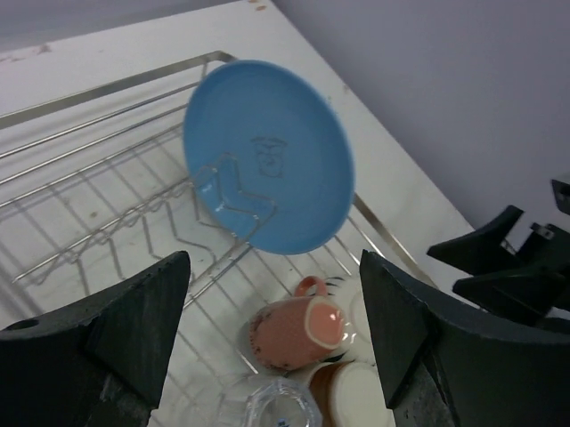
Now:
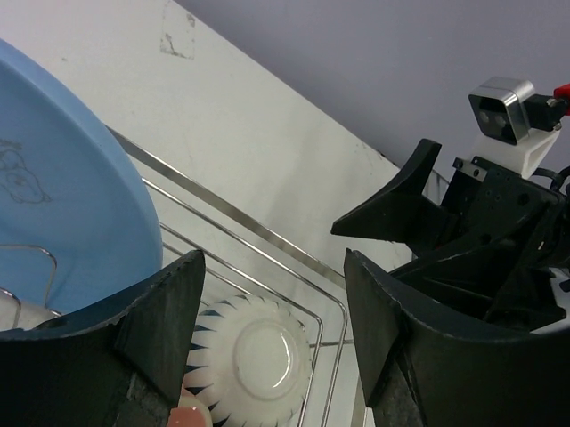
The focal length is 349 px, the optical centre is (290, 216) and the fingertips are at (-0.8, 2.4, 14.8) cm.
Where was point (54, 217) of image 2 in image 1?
[278, 186]
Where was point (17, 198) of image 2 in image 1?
[262, 172]
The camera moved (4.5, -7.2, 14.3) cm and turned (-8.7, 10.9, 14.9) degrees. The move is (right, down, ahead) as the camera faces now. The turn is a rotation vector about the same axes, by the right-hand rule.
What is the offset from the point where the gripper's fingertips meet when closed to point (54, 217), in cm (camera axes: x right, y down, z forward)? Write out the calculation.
In image 1: (278, 186)
Lens distortion: small
Without the rotation = (278, 186) rotated by (8.7, -10.9, -14.9) degrees = (195, 144)
Parallax in x = 195 - 54 = 141 px
Pixels from centre = 195 - 290 = -95 px
Depth = (focal length * move right - pixels from centre * move ahead) / parallax = (349 * 4.5 - (-95) * 14.3) / 141 = (1570.5 - (-1358.5)) / 141 = 2929 / 141 = 20.8 cm
Right of the camera: about -14.3 cm
Down from the camera: about 0.1 cm
From the fingertips = (right, down, depth) - fingertips = (-14.3, 0.1, 20.8) - (-0.8, 2.4, 14.8) = (-13.5, -2.3, 6.0) cm
Is that point where the fingertips would close? no
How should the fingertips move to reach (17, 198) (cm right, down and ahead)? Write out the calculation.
In image 1: (262, 172)
Lens distortion: small
Without the rotation = (262, 172) rotated by (8.7, -10.9, -14.9) degrees = (174, 133)
Parallax in x = 174 - 17 = 157 px
Pixels from centre = 174 - 290 = -116 px
Depth = (focal length * move right - pixels from centre * move ahead) / parallax = (349 * 4.5 - (-116) * 14.3) / 157 = (1570.5 - (-1658.8)) / 157 = 3229.3 / 157 = 20.6 cm
Right of the camera: about -16.4 cm
Down from the camera: about -1.0 cm
From the fingertips = (right, down, depth) - fingertips = (-16.4, -1.0, 20.6) - (-0.8, 2.4, 14.8) = (-15.6, -3.4, 5.8) cm
Is that point where the fingertips would close? no
